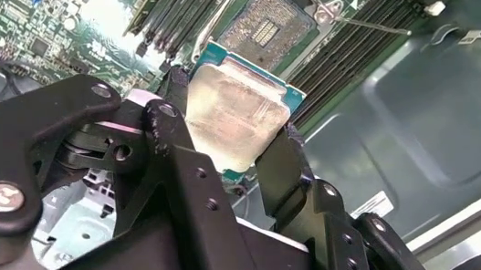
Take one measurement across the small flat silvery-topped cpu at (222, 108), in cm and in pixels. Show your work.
Real size ≈ 4.1 cm
Edge pixels: (188, 88), (273, 138)
Size in pixels = √((273 − 188)² + (138 − 88)²) = 99 px
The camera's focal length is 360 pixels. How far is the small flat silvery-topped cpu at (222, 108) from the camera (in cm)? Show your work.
Depth = focal length × real size ÷ size in pixels = 360 × 4.1 ÷ 99 = 14.9 cm
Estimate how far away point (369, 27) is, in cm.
26.7
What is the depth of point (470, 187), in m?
0.179
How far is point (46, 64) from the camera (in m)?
0.286
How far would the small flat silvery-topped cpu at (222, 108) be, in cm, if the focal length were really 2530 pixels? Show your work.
Depth = focal length × real size ÷ size in pixels = 2530 × 4.1 ÷ 99 = 104.8 cm
